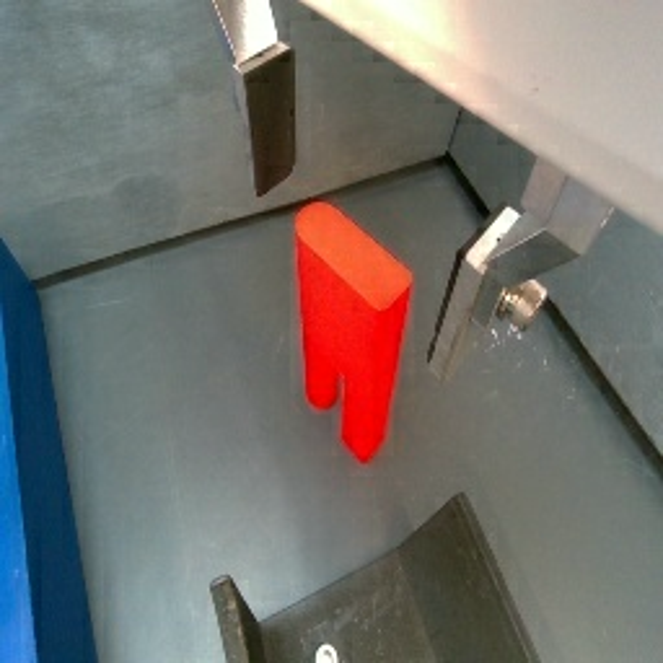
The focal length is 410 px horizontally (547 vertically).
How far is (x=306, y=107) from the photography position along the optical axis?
309 mm

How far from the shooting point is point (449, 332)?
12.4cm

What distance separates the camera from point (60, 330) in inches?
10.64

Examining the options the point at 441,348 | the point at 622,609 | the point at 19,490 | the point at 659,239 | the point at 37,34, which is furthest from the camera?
the point at 37,34

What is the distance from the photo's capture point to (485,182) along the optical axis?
314mm

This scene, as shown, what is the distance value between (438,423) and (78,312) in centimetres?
24.5

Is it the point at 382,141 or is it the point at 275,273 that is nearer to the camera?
the point at 275,273

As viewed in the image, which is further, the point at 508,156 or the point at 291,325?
the point at 508,156

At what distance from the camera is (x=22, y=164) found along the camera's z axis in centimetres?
26.9

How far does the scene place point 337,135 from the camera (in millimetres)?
318

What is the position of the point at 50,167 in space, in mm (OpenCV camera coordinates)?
(-186, -86, 274)

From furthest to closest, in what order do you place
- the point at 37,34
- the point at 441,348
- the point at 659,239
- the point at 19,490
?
the point at 37,34 → the point at 659,239 → the point at 19,490 → the point at 441,348

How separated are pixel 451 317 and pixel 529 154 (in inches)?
8.96

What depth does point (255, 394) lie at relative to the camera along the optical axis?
24.7 cm

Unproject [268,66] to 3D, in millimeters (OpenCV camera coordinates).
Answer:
(-17, -62, 124)

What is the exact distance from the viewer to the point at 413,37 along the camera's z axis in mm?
78

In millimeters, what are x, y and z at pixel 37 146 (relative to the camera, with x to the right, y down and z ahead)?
(-193, -95, 270)

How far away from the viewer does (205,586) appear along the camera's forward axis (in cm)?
19.7

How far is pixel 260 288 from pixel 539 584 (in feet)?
0.69

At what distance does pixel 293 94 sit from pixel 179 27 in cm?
20.0

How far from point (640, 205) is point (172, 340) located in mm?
253

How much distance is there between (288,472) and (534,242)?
165 mm
